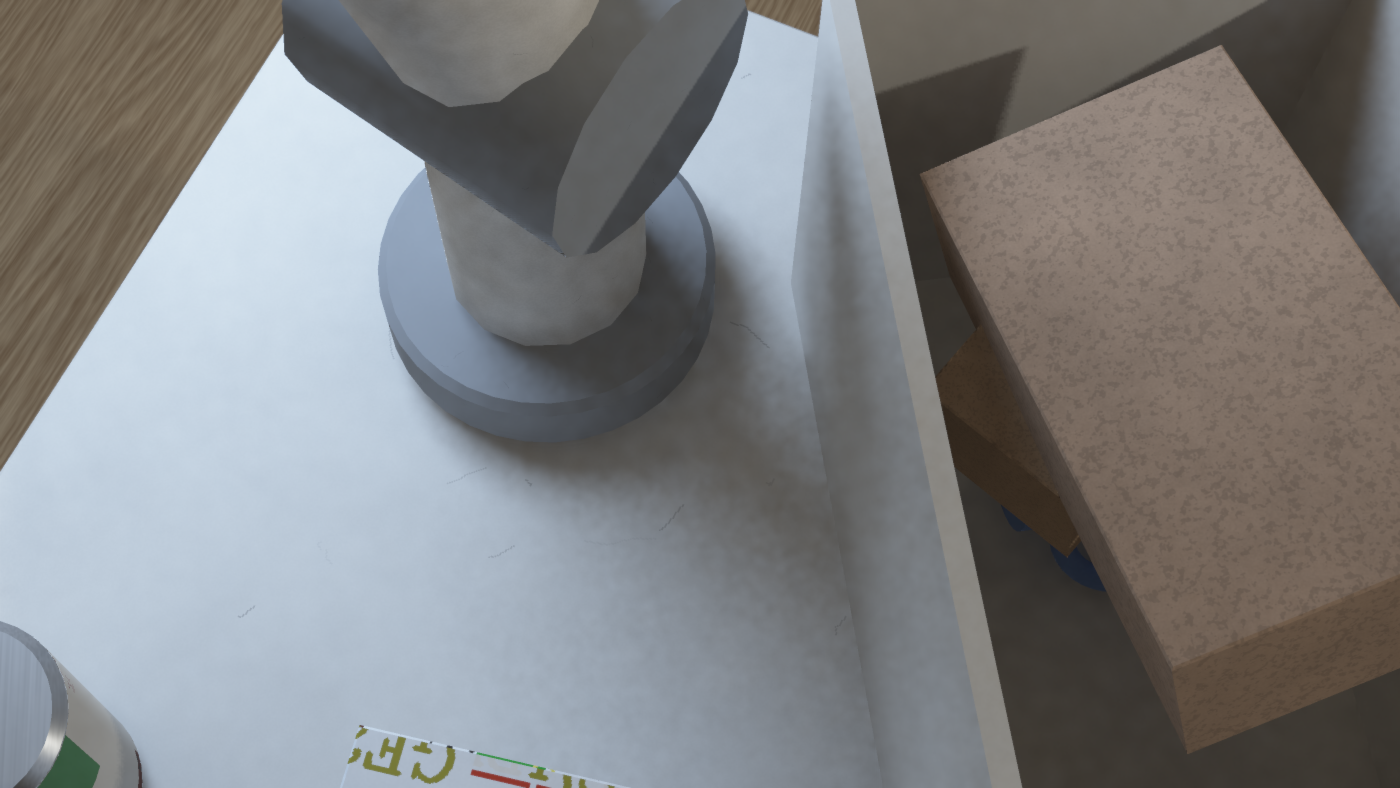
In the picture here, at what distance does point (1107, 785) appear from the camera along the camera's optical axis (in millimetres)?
760

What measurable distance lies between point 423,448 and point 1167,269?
34.4 centimetres

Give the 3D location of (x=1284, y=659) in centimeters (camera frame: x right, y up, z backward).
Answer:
(16.5, -7.5, -55.0)

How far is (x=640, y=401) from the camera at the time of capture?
0.808 meters

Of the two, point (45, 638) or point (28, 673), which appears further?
point (45, 638)

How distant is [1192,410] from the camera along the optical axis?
57.5cm

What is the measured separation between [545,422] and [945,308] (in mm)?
182

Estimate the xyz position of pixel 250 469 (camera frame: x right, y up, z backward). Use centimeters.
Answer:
(-18.7, -3.1, -81.5)

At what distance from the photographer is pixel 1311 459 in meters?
0.556

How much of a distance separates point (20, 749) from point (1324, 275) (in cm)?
44.8

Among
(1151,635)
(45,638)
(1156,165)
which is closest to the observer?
(1151,635)

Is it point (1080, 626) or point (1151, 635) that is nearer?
point (1151, 635)

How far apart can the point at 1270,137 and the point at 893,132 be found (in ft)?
0.521

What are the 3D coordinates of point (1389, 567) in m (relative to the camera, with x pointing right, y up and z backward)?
(0.188, -0.047, -0.533)

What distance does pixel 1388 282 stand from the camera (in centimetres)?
69.6

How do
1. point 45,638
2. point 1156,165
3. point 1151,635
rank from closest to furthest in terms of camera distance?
1. point 1151,635
2. point 1156,165
3. point 45,638

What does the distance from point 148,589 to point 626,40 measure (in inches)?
13.09

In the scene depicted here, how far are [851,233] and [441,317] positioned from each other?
0.212 meters

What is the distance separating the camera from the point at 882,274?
61.4cm

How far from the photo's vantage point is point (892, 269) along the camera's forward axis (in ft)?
1.993

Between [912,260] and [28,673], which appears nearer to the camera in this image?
[28,673]

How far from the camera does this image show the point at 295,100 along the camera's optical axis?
35.02 inches

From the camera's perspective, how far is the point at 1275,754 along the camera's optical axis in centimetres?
76.6
